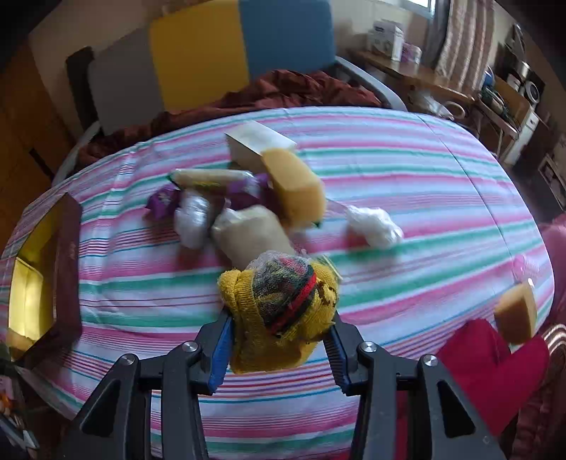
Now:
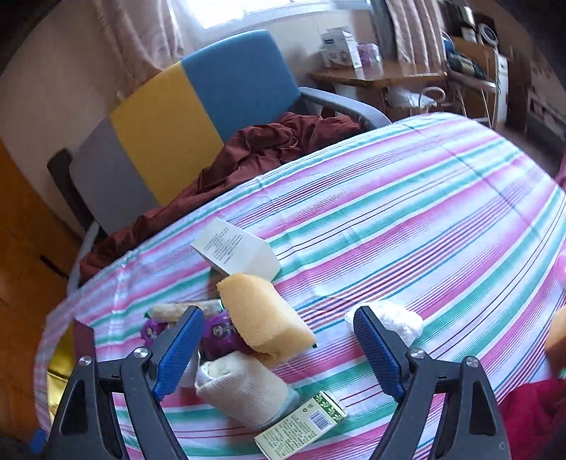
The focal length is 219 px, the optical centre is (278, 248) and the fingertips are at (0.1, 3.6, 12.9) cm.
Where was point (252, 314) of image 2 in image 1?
[290, 171]
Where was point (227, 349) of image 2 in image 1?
[254, 202]
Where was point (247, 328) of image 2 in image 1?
[285, 178]
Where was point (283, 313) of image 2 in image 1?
[313, 176]
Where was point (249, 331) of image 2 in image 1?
[286, 179]
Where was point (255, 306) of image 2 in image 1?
[293, 167]
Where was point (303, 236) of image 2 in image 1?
[317, 157]
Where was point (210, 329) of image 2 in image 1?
[240, 188]
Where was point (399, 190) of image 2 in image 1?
[400, 155]
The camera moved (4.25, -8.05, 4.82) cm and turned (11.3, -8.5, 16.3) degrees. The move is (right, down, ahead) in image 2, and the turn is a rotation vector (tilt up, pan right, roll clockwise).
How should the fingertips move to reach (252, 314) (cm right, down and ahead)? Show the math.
In image 1: (290, 171)
Lens distortion: small
Corrected for the turn = (290, 171) rotated by (-11.3, 8.5, -16.3) degrees = (306, 211)
Shift in y = 211 − 314 = -103 px
Pixels from centre = 211 − 248 = -37 px
Depth = (focal length × move down − pixels from centre × move ahead) ÷ shift = (219 × (-8.05) − (-37) × 4.82) ÷ (-103) = (-1762.95 − (-178.34)) ÷ (-103) = -1584.61 ÷ (-103) = 15.4 cm
Right of the camera ≈ -1.9 cm
Down from the camera ≈ 4.8 cm
Offset = (right, down, depth) − fingertips = (-1.9, 4.8, 15.4) − (0.1, 3.6, 12.9) = (-2.0, 1.2, 2.5) cm
Between the fingers? no
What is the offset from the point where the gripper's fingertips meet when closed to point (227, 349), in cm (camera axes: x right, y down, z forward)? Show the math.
In image 1: (254, 202)
Lens distortion: too large to triangulate
Depth by eye ≈ 16.3 cm
Right of the camera ≈ -4.2 cm
Down from the camera ≈ 8.4 cm
Offset = (right, down, depth) − fingertips = (-4.2, 8.4, 16.3) − (0.1, 3.6, 12.9) = (-4.3, 4.8, 3.4) cm
Between the fingers? no
